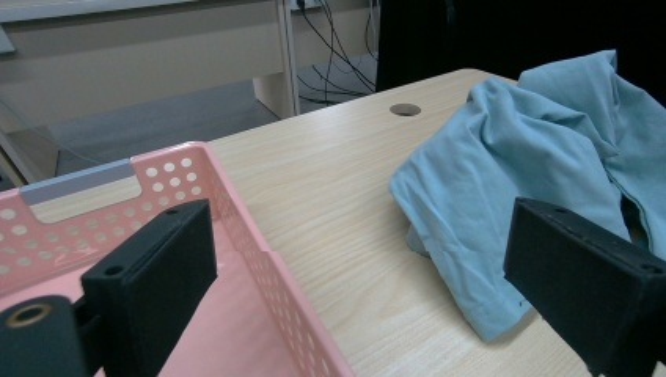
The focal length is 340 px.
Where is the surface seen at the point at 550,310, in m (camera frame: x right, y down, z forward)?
(0.052, 0.029, 0.080)

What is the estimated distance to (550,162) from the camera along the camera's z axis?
252 mm

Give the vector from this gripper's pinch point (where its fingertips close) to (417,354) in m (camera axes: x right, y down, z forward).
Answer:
(0.047, 0.106, 0.116)

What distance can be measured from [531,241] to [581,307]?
0.061 ft

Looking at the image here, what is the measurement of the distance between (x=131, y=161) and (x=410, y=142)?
0.331m

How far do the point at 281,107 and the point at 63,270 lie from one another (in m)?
1.710

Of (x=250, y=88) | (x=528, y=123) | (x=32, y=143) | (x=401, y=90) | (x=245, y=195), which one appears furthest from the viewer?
(x=250, y=88)

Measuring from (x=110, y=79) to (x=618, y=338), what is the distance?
162.8 cm

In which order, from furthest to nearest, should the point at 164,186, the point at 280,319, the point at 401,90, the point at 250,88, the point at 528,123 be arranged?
the point at 250,88
the point at 401,90
the point at 164,186
the point at 528,123
the point at 280,319

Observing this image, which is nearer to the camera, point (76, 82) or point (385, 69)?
point (76, 82)

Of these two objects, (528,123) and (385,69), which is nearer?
(528,123)

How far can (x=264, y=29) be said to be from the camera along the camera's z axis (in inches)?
60.46

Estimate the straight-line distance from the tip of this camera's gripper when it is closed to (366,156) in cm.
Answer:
32.9

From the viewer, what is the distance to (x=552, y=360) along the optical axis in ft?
0.727

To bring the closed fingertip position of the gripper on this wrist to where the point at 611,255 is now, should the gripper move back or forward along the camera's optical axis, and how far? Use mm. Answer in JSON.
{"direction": "back", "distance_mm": 48}

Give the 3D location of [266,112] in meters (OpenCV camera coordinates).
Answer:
(-0.409, -0.478, 2.143)

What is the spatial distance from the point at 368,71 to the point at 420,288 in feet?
6.041

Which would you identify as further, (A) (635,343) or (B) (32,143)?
(B) (32,143)

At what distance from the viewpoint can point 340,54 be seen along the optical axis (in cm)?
177.4

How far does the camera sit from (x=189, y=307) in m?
0.083

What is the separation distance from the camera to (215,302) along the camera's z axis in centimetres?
26.7

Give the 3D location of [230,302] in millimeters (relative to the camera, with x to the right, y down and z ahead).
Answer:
(-79, 90, 266)

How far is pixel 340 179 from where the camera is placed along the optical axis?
15.55 inches

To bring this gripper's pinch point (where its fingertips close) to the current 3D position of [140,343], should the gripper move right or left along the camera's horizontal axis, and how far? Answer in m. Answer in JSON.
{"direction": "left", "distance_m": 0.046}

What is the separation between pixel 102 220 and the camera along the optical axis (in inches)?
11.64

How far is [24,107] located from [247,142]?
1.282 metres

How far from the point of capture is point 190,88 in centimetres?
150.3
